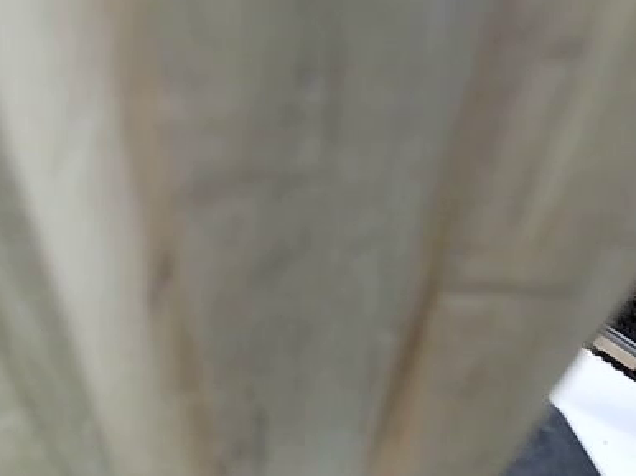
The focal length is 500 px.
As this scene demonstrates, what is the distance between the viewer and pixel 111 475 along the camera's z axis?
53mm

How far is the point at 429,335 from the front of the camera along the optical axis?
0.161 feet

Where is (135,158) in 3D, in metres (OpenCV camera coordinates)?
(-0.015, -0.006, 0.038)

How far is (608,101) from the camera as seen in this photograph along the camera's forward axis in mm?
43

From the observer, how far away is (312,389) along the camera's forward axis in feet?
0.164

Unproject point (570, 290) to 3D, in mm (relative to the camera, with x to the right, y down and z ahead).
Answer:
(23, 5, 50)

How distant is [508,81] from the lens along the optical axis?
1.61 inches

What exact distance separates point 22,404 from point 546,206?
0.053 meters

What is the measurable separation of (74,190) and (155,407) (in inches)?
0.93

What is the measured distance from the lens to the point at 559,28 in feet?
0.132

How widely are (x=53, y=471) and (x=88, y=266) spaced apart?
0.026 meters

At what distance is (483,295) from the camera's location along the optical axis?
0.048m

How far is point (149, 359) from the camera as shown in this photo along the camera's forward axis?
0.047 metres

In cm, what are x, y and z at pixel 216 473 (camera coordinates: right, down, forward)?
(-1.1, 2.5, 5.3)

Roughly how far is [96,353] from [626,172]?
50 millimetres

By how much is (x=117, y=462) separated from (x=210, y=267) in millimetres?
26

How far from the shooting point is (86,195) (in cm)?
4.0
